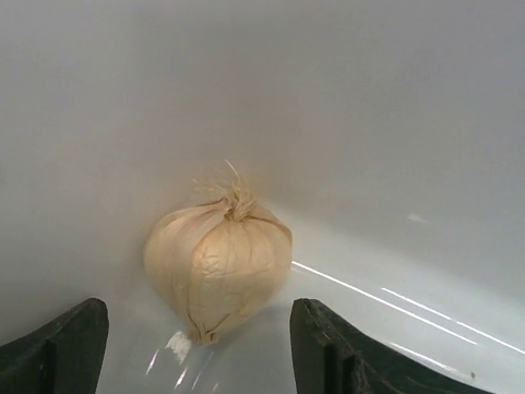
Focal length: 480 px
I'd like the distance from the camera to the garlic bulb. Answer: Looks like 15 cm.
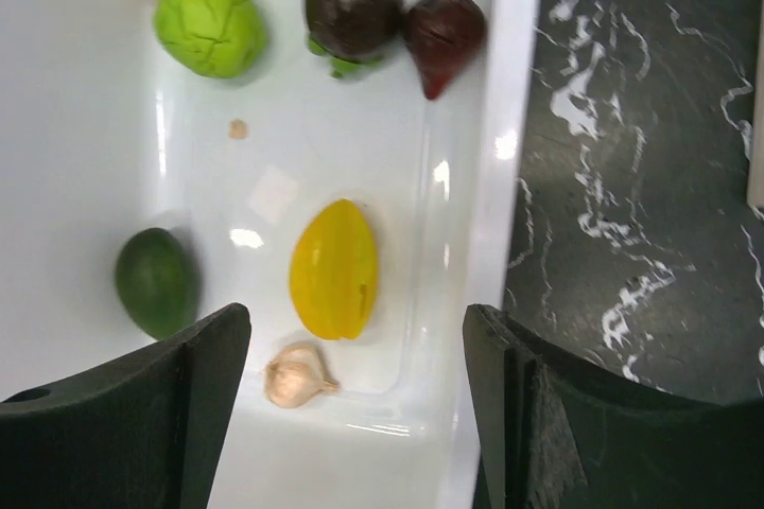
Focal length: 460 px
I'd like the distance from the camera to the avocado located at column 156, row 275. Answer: Looks like 34 cm.
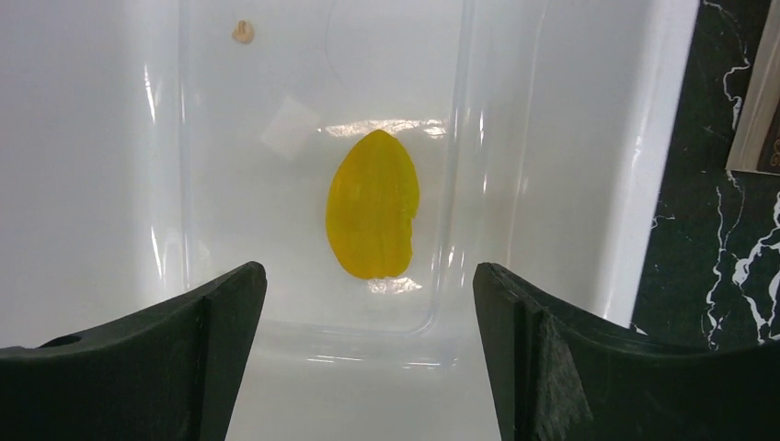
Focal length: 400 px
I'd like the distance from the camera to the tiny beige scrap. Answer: Looks like 27 cm.
